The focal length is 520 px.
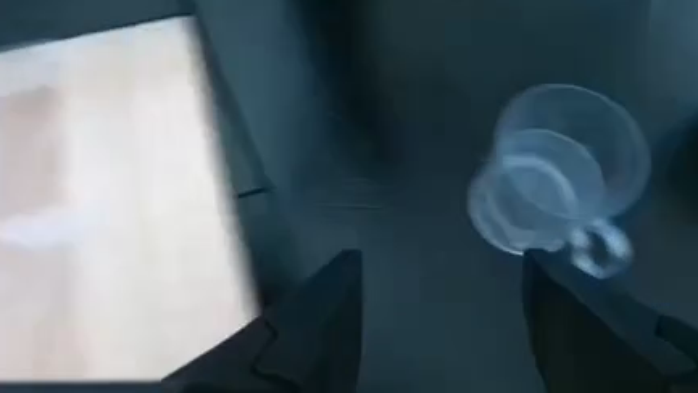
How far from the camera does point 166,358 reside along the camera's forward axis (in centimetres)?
16.1

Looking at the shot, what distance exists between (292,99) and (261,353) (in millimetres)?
302

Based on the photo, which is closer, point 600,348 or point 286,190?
point 600,348

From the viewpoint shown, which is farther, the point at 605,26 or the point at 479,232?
the point at 605,26

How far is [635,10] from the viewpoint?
371 millimetres

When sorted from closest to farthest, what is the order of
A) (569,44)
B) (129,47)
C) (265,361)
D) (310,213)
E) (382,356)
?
(265,361), (129,47), (382,356), (310,213), (569,44)

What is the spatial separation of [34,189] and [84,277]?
36mm

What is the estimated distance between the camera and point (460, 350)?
296 mm

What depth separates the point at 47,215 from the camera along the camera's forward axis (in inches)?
6.96

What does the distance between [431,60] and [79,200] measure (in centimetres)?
25.2

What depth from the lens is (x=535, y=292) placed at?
94 mm

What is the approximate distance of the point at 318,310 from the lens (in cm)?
7.7

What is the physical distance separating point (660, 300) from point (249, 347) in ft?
1.022

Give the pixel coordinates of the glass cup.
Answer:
[555,189]

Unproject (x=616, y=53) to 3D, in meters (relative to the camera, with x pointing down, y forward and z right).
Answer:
(-0.103, 0.359, 0.194)

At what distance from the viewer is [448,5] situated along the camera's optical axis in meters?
0.376

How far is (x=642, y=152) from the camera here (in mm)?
333

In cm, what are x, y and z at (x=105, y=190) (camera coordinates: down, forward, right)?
(-0.2, 17.9, -7.9)
